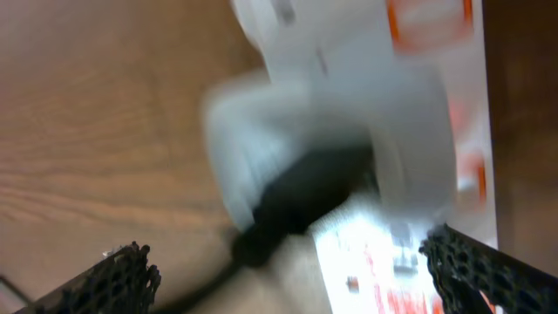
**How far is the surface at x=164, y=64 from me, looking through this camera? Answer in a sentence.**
The camera is separated from the surface at x=164, y=64 by 15.2 cm.

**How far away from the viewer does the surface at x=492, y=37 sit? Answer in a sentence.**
The estimated depth of the surface at x=492, y=37 from the camera is 9.2 cm.

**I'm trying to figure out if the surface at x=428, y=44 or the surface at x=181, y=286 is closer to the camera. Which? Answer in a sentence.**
Between the surface at x=428, y=44 and the surface at x=181, y=286, the lens is nearest to the surface at x=428, y=44.

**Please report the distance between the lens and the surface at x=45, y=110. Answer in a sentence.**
Looking through the camera, the surface at x=45, y=110 is about 21.6 cm away.

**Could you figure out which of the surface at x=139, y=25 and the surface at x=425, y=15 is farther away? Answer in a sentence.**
Checking the surface at x=139, y=25 against the surface at x=425, y=15, the farther from the camera turns out to be the surface at x=139, y=25.

